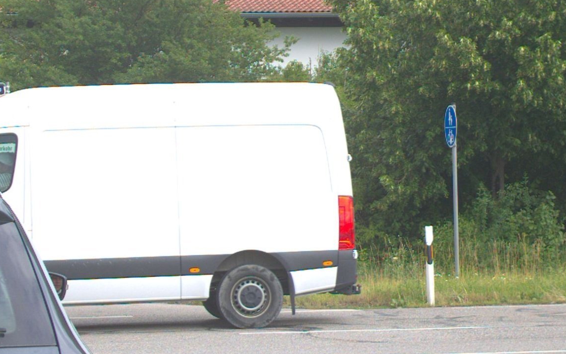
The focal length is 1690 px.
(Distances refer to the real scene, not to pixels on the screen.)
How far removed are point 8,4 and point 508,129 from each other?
15.9 metres

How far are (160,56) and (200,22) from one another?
127 cm

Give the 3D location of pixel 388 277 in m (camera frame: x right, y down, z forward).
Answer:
(1.12, 1.07, 18.03)

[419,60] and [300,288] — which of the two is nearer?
[300,288]

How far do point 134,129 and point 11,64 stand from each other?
25.2 m

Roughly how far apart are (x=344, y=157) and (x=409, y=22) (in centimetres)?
1295

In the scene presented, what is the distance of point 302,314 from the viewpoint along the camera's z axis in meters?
17.9

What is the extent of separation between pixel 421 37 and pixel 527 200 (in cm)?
370

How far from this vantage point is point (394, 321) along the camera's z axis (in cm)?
1902

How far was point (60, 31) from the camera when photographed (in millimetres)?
37121

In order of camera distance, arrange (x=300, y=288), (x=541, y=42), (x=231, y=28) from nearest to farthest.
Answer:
(x=300, y=288), (x=541, y=42), (x=231, y=28)

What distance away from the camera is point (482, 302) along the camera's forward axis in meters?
21.8

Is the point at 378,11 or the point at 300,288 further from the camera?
the point at 378,11

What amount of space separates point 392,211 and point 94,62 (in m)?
19.9

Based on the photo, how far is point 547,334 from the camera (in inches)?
663

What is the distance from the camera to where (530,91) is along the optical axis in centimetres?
2854

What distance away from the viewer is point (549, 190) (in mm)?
31678

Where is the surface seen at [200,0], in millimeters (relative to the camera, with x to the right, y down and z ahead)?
(-1724, -3681, 35536)

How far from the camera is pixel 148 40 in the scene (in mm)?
36030

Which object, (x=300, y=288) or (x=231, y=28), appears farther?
(x=231, y=28)

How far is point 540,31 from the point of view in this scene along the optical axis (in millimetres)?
28899

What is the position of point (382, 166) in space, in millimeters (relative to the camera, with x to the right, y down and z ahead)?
(1064, -107, 18090)

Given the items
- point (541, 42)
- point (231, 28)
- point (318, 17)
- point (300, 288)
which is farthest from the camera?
point (318, 17)
